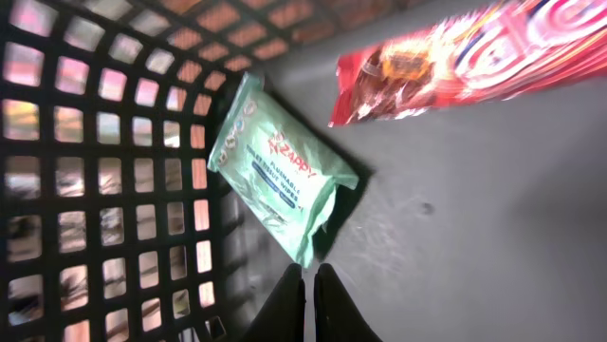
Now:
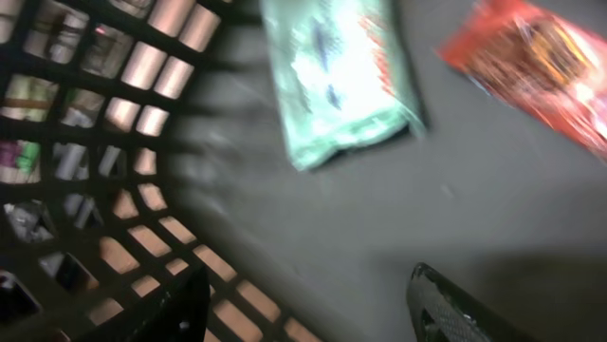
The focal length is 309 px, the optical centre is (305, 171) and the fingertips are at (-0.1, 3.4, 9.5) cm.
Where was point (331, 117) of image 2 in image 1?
[298, 216]
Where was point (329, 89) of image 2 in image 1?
[286, 199]
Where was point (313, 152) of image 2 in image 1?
[308, 249]
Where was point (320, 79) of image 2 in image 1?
[276, 197]
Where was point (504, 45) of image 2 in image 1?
[366, 85]
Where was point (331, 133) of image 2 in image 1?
[307, 227]
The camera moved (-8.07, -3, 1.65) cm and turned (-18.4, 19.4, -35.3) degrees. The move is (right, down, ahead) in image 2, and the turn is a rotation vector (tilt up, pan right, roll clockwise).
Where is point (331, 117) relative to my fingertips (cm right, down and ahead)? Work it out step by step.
In image 1: (298, 216)
Lens distortion: small
Without the rotation = (298, 216) rotated by (18.4, -19.4, 35.3) degrees = (198, 74)
Shift in x = 198 − 331 = -133 px
Pixels from centre = 198 − 305 = -107 px
Depth = (focal length × move right − pixels from centre × move ahead) / shift = (309 × (-8.07) − (-107) × 1.65) / (-133) = (-2493.63 − (-176.55)) / (-133) = -2317.08 / (-133) = 17.4 cm
Right of the camera = (x − centre x) × depth / focal length = (331 − 305) × 17.4 / 309 = 1.5 cm
Down from the camera = (y − centre y) × depth / focal length = (117 − 171) × 17.4 / 309 = -3.0 cm
Offset = (right, down, depth) − fingertips = (1.5, -3.0, 17.4) − (-0.1, 3.4, 9.5) = (1.6, -6.4, 7.9) cm
Would the fingertips close on that exact spot? no
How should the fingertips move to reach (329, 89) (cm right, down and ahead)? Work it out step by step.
In image 1: (286, 199)
Lens distortion: small
Without the rotation = (286, 199) rotated by (18.4, -19.4, 35.3) degrees = (196, 49)
Shift in x = 196 − 329 = -133 px
Pixels from centre = 196 − 305 = -109 px
Depth = (focal length × move right − pixels from centre × move ahead) / shift = (309 × (-8.07) − (-109) × 1.65) / (-133) = (-2493.63 − (-179.85)) / (-133) = -2313.78 / (-133) = 17.4 cm
Right of the camera = (x − centre x) × depth / focal length = (329 − 305) × 17.4 / 309 = 1.4 cm
Down from the camera = (y − centre y) × depth / focal length = (89 − 171) × 17.4 / 309 = -4.6 cm
Offset = (right, down, depth) − fingertips = (1.4, -4.6, 17.4) − (-0.1, 3.4, 9.5) = (1.5, -8.0, 7.9) cm
Would the fingertips close on that exact spot? no
